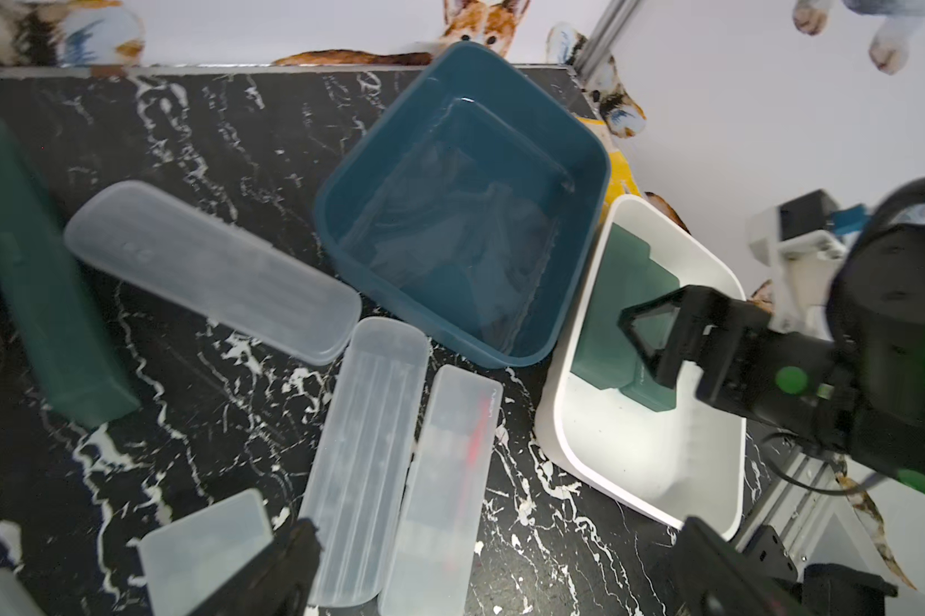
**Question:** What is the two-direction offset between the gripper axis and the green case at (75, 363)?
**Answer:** left by 25.5 centimetres; down by 3.2 centimetres

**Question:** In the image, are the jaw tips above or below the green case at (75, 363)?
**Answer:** below

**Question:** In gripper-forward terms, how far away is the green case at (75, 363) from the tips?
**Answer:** 12.8 centimetres

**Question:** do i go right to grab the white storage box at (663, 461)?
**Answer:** yes

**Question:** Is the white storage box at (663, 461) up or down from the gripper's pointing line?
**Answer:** down

